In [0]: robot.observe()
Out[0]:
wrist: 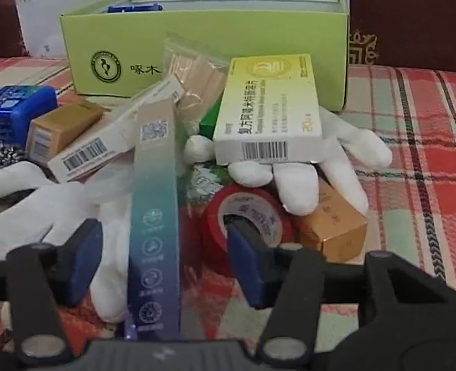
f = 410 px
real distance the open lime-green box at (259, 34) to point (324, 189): 158 mm
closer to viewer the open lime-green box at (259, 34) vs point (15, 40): the open lime-green box at (259, 34)
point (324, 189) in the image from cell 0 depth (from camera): 234 mm
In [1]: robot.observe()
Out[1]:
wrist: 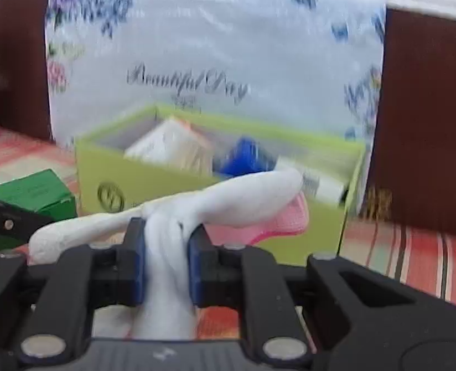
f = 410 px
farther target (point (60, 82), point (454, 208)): point (60, 82)
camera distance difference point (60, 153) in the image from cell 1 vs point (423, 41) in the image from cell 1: 210 mm
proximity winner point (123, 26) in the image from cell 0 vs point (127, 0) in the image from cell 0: point (123, 26) in the image from cell 0
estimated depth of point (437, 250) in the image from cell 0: 218 mm
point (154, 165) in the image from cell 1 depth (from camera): 368 mm
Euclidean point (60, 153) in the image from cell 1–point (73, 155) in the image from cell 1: 26 mm
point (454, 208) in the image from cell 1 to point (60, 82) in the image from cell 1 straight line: 574 mm
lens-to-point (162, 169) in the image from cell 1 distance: 367 mm
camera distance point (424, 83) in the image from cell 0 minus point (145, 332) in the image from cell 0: 284 mm
